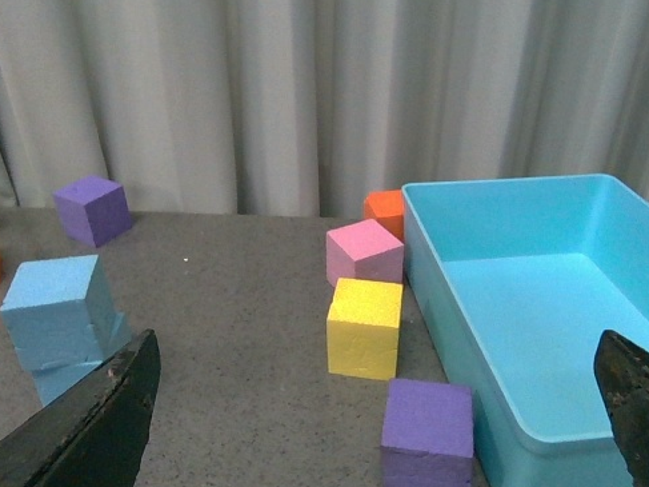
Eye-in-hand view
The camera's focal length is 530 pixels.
Tell me the distance from the camera to pixel <613, 88>. Use cm. No need to be exact. Number only.
=> 61
What distance separates pixel <613, 88> from pixel <272, 294> in cm? No need to be exact. Number only.
=> 46
How far apart, point to point, are pixel <45, 155> and pixel <13, 271> in cm? No need to be exact. Number only.
=> 16
Pixel <45, 155> — depth in cm? No need to be exact. Number only.
=> 66
